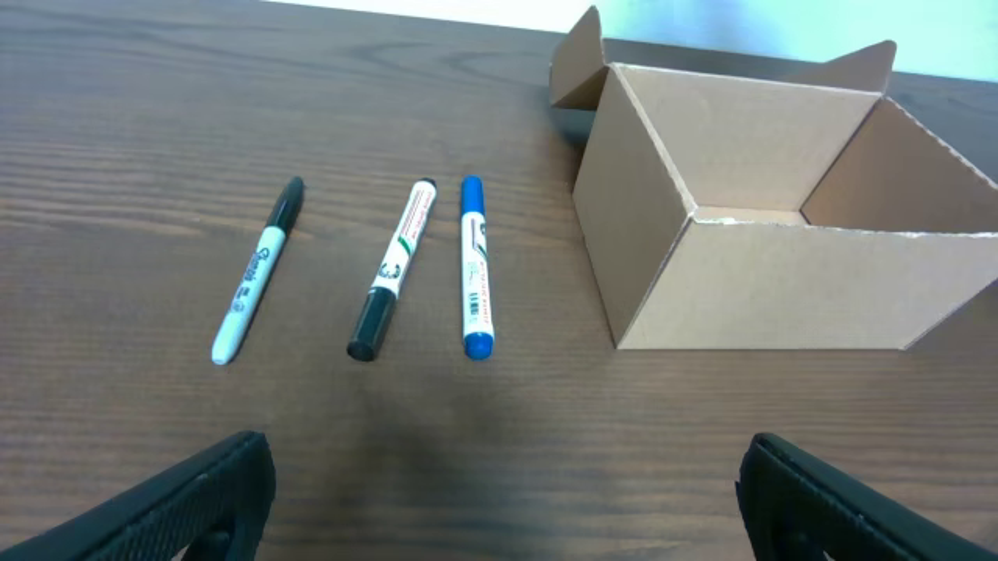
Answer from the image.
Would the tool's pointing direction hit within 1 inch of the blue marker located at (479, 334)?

Nope.

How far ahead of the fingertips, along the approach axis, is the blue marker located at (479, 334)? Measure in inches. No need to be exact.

~6 inches.

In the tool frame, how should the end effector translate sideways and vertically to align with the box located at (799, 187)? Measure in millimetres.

Right: 226 millimetres, down: 32 millimetres.

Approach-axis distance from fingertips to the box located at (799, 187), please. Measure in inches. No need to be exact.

~12 inches.

